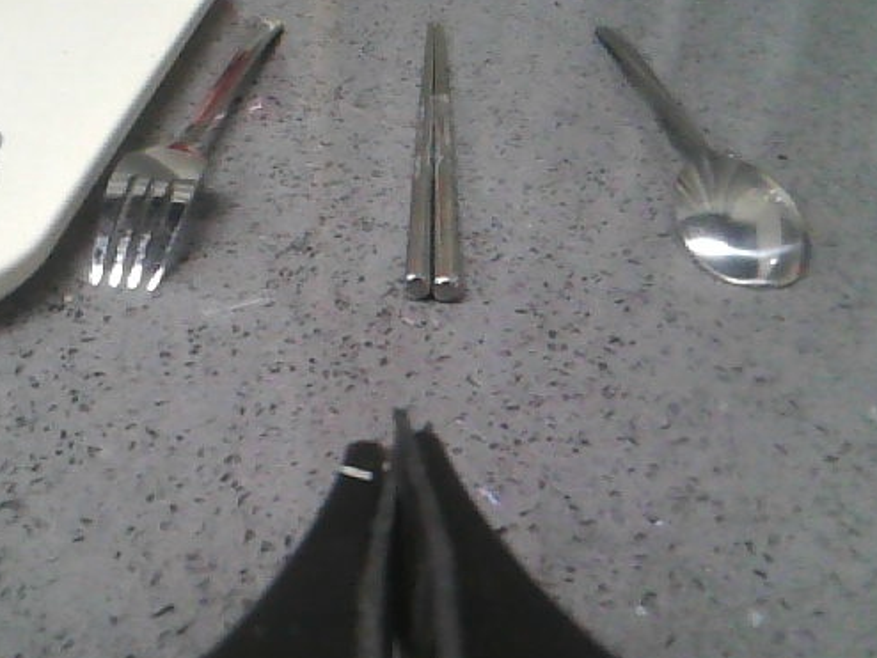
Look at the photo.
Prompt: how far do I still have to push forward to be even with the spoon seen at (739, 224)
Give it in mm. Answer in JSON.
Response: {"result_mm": 147}

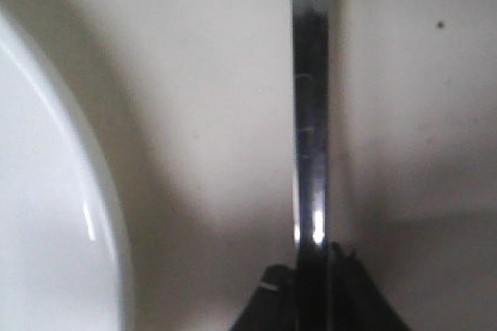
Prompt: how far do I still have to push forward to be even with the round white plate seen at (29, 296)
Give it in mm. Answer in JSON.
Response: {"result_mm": 18}

